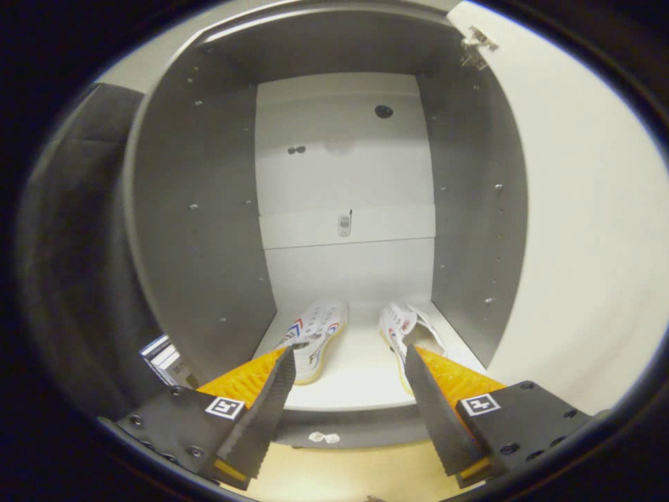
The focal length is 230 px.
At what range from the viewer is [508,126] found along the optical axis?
0.143 meters

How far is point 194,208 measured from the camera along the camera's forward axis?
0.231m

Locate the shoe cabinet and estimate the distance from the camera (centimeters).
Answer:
(342, 174), 42.3 centimeters

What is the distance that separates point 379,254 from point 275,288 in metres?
0.239

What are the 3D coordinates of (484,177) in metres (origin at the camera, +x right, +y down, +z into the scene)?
(0.178, -0.105, 0.219)

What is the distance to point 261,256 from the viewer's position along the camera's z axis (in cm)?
44.5

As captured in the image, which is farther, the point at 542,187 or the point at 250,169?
the point at 250,169

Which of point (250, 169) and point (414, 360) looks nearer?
point (414, 360)

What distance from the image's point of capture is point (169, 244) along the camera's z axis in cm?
18.7

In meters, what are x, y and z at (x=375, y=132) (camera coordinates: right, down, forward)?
(0.077, -0.275, 0.398)

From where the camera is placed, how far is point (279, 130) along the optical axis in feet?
1.321

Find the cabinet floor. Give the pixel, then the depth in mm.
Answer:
[349,369], 283 mm

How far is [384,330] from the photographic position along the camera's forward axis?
35.5 cm

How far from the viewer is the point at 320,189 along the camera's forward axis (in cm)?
43.2

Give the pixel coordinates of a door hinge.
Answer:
(472,45)

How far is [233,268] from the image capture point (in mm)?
324

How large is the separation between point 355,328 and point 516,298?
0.965ft

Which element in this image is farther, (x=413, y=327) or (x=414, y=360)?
(x=413, y=327)

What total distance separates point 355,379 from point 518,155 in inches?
14.04

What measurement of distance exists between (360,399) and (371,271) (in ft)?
0.973
